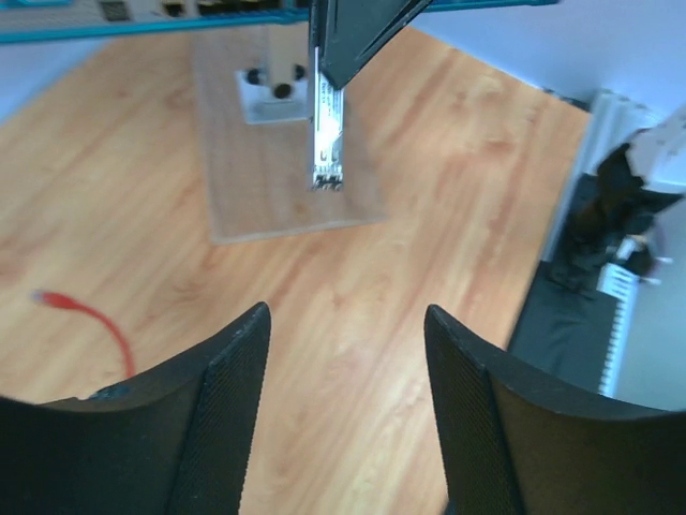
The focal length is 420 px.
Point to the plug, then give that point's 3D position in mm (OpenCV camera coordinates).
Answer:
(42,298), at (-341, 42, 457)

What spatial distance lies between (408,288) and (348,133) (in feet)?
0.783

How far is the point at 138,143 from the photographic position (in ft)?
1.822

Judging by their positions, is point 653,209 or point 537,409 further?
point 653,209

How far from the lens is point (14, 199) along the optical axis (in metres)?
0.501

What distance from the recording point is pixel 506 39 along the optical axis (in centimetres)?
73.6

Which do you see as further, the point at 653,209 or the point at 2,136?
the point at 2,136

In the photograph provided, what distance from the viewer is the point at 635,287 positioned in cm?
56.1

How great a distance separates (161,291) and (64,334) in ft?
0.347

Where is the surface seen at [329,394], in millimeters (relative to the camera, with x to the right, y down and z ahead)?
(-23, 146, 456)

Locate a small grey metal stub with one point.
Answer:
[327, 140]

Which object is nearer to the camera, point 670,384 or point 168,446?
point 168,446

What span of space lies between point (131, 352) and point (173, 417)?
437 millimetres

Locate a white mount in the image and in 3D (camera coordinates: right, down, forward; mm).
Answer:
(272, 96), at (-101, -215, 544)

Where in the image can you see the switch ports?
(182,10)

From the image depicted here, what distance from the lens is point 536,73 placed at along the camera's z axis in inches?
29.86

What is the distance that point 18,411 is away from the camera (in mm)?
40

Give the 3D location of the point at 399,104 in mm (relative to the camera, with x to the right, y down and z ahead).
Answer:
(76, -241, 645)

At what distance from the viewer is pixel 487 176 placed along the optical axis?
24.03 inches

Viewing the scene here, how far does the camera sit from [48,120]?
55.1 cm

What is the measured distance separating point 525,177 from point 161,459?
2.115 feet
